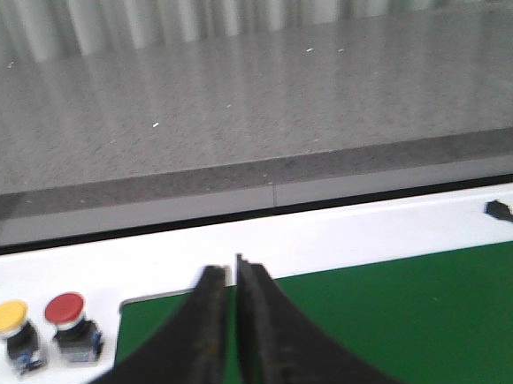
Which way should the camera turn, left or right, for the yellow mushroom-cap button near (6, 317) to leave the frame before whatever is at the centre of the current view does?

right

If the camera turned away from the red button near (64, 309) by mistake, from which edge of the view would the red button near (64, 309) leave, right or left?

left

Which way should the yellow mushroom-cap button near (6, 317) slide to reach the farther side edge of the photo, right or left?

right

